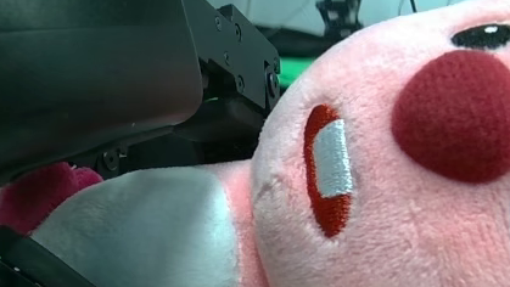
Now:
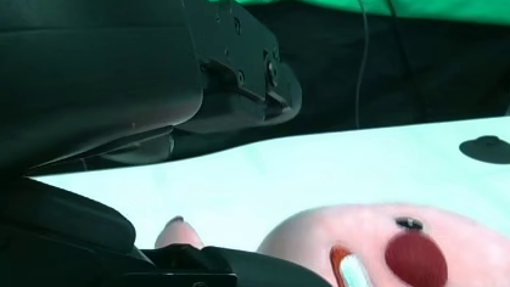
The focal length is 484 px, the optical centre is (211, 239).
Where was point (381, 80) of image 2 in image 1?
hidden
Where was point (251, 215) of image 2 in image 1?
out of view
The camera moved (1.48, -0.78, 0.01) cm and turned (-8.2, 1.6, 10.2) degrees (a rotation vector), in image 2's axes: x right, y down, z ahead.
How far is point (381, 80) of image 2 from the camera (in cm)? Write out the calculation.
Match in image 1: hidden, so can't triangulate
Estimated depth ≈ 77.7 cm
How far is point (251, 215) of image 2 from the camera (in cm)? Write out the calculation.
Match in image 1: out of view, so can't triangulate
Estimated depth ≈ 39.3 cm
